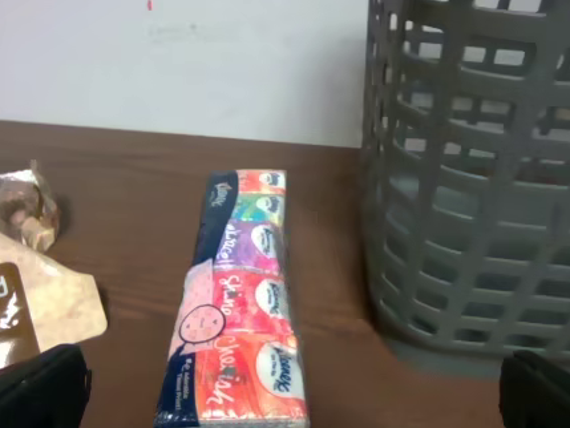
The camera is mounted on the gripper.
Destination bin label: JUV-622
[request] How far is the pack located at 239,317 located from the point at 322,310? Use millimetres. A rough figure will do.
[reply] 112
[request] Is the point at 332,315 in excess of 800 mm from the lens? (Y/N)
[reply] N.
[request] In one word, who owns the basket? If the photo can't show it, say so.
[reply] Unknown
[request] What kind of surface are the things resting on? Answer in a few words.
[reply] A dark brown surface
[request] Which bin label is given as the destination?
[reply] The destination bin label is JUV-622.
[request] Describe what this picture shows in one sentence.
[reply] A long, colorful printed package lies on a dark brown surface between a gray plastic basket and some partly visible wrappers, with dark gripper tips at the bottom corners.
